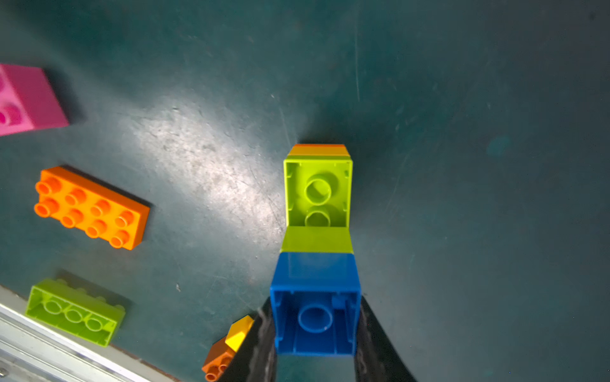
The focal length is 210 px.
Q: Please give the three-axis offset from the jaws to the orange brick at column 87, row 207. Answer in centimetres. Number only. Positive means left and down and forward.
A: (+15.7, -0.9, +6.3)
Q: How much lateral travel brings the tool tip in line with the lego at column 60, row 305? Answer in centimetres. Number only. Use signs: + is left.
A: +20.4
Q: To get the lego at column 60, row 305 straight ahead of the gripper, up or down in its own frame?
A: down
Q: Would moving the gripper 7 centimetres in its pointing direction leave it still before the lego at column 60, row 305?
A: no
